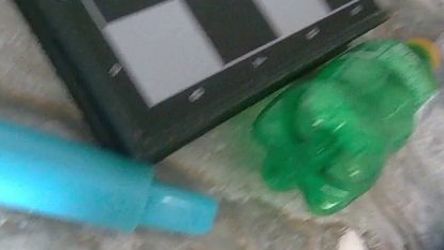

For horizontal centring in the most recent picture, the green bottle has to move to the left.
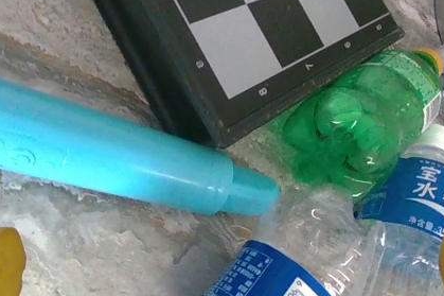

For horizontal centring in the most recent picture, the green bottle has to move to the left.
